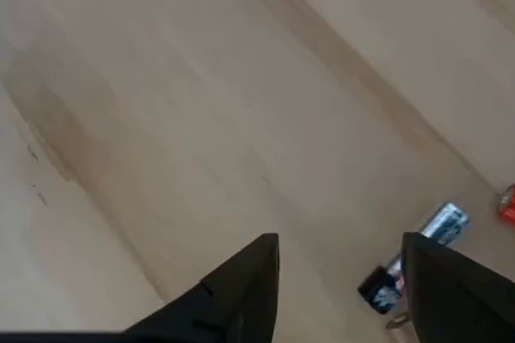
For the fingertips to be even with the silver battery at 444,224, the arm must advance 3 centimeters.
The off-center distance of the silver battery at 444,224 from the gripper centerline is 4 centimeters right.
